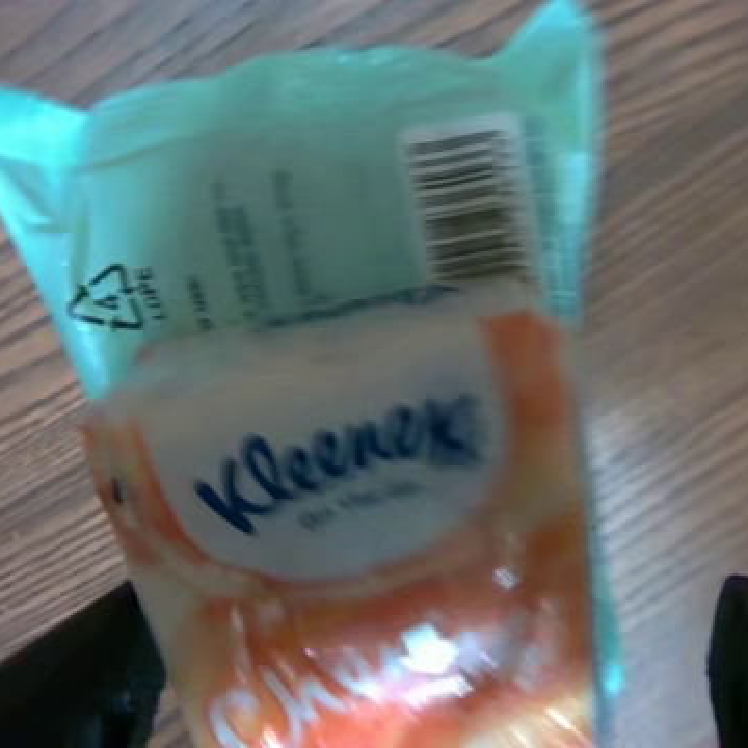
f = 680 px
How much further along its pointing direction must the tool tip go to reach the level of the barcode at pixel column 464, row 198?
Around 0.019 m
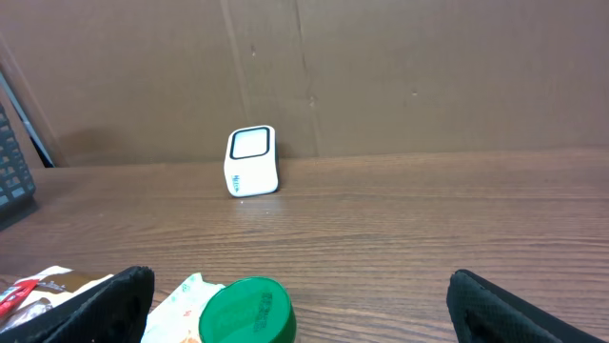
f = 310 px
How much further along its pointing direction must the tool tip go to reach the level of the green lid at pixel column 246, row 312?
Around 0.082 m
